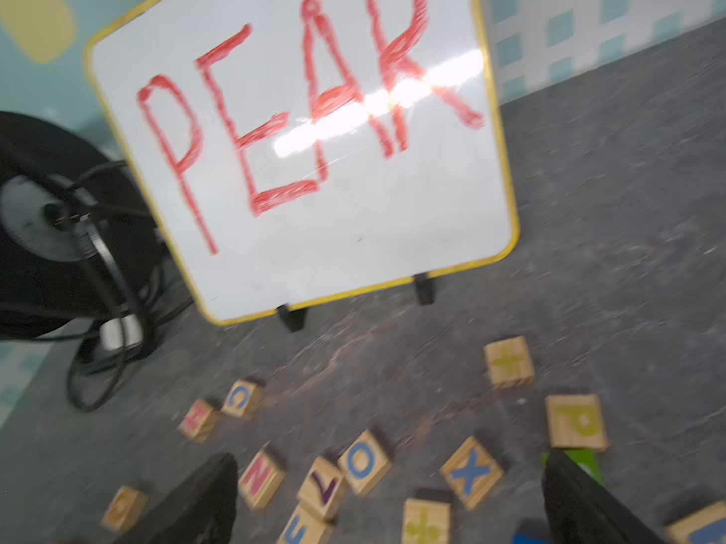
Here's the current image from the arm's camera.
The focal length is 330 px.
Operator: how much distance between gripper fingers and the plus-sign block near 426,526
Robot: Roughly 15.3 centimeters.
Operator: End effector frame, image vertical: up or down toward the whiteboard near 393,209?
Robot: Up.
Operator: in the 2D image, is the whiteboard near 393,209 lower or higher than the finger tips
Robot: Higher.
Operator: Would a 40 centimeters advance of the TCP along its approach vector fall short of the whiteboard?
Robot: No.
